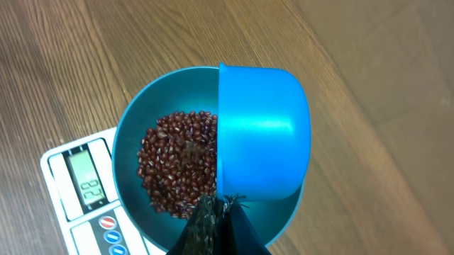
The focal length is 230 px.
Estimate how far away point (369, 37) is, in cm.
37.8
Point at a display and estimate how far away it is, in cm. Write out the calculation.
Pixel: (89, 183)
Edge pixels: (78, 153), (95, 201)
Size in the image = sqrt((95 - 78)^2 + (201 - 153)^2) = 51 px
Real size ≈ 5.2 cm
Distance from the camera = focal length * real size / size in the image = 230 * 5.2 / 51 = 23.5 cm
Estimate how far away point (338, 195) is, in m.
0.344
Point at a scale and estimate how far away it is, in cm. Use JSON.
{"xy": [100, 232], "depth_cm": 21.8}
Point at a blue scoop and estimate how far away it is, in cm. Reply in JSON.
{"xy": [264, 120], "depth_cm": 11.0}
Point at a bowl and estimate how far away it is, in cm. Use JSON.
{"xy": [183, 91], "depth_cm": 23.3}
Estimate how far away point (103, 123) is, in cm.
26.8
